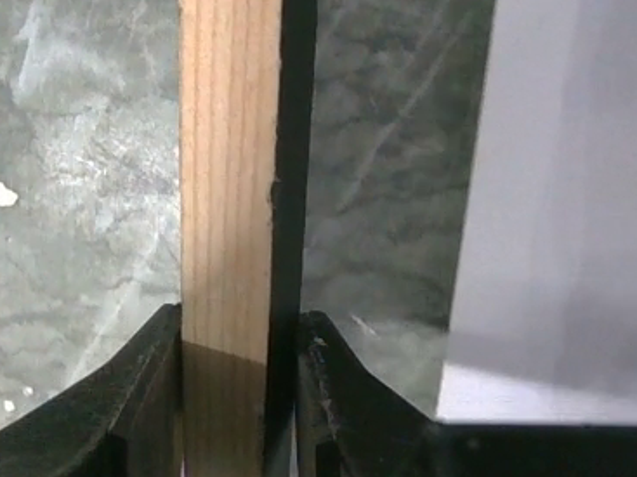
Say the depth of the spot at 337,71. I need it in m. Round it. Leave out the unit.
0.14

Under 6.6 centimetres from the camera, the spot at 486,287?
No

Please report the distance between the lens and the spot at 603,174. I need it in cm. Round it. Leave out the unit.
14

